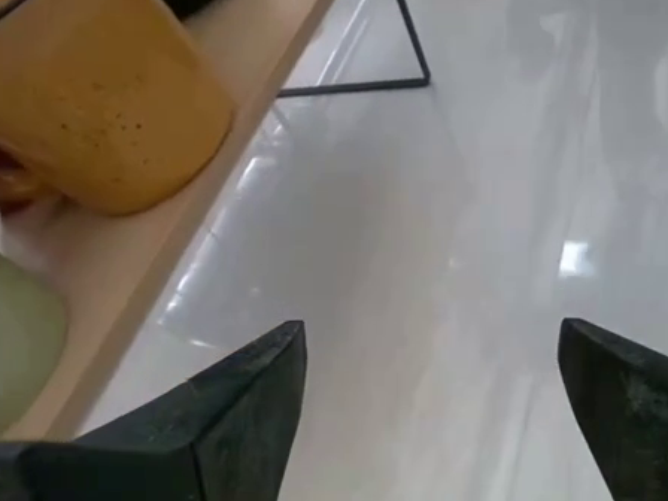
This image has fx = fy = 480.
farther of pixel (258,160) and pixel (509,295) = pixel (258,160)
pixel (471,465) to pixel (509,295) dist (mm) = 107
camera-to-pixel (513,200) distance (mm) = 341
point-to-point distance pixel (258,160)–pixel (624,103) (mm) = 338
